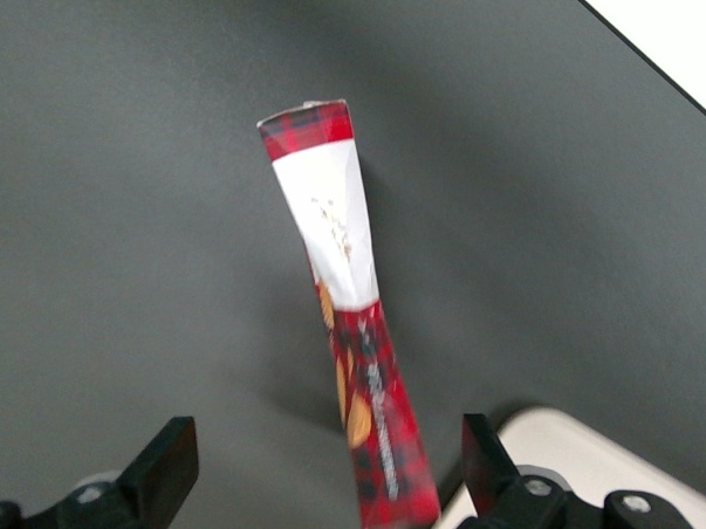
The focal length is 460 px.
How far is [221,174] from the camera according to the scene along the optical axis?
0.305 m

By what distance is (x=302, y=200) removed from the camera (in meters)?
0.202

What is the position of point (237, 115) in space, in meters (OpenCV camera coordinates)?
(-0.076, -0.098, 0.301)

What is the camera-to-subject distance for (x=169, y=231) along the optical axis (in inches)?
12.13

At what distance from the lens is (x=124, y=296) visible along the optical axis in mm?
312

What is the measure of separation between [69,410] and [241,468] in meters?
0.128

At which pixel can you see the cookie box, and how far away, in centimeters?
(350,327), 21.2 centimeters

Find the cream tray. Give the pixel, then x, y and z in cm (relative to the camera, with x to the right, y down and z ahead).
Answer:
(583, 457), at (17.1, 14.3, 32.9)

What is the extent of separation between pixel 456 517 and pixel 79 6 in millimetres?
434

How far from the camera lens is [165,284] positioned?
1.023ft

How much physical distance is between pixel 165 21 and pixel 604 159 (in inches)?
12.01

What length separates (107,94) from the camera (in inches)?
11.71

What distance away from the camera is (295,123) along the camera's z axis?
0.641ft

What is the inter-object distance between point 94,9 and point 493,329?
13.27 inches

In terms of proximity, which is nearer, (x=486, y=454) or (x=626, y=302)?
(x=486, y=454)

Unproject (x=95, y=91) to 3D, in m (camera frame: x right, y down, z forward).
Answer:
(-0.167, -0.112, 0.297)

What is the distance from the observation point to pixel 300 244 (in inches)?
12.27

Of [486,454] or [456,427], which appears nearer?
[486,454]

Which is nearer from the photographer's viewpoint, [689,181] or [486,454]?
[486,454]
